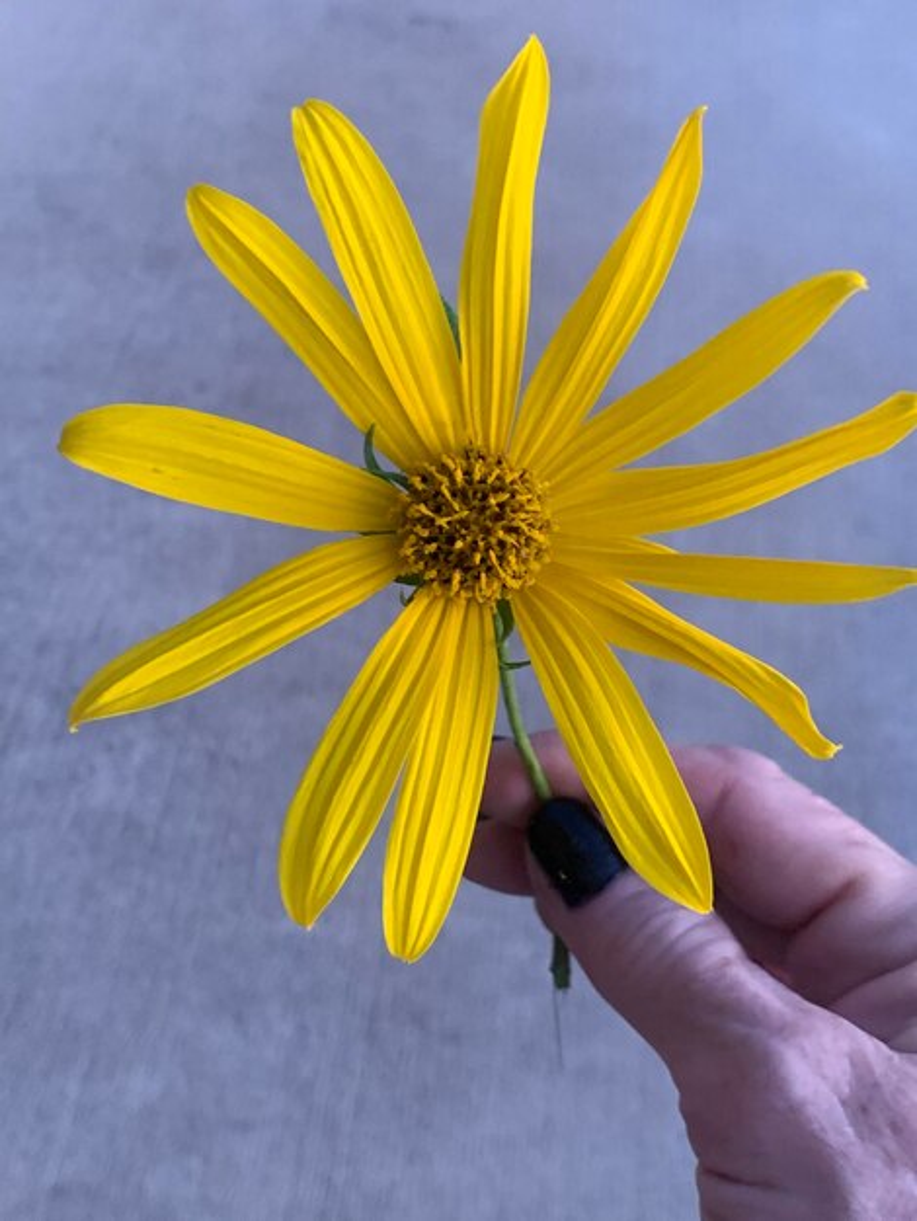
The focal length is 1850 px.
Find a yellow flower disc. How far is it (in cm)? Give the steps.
Location: (475, 525)
Edges: (408, 492), (543, 562)
Size in the image = √((543 - 408)² + (562 - 492)²) = 152 px
Actual size ≈ 1.9 cm
Depth = focal length × actual size / size in the image = 1850 × 1.9 / 152 = 23.1 cm
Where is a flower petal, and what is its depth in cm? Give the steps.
Location: (502, 248)
Edges: (482, 443), (533, 38)
Size in the image = √((533 - 482)² + (443 - 38)²) = 408 px
Actual size ≈ 4.9 cm
Depth = focal length × actual size / size in the image = 1850 × 4.9 / 408 = 22.2 cm
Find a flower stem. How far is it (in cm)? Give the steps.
Location: (535, 779)
Edges: (500, 630), (566, 989)
Size in the image = √((566 - 500)² + (989 - 630)²) = 365 px
Actual size ≈ 5.0 cm
Depth = focal length × actual size / size in the image = 1850 × 5.0 / 365 = 25.3 cm
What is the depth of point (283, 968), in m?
0.31
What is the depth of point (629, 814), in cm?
21.5
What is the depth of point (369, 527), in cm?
22.7
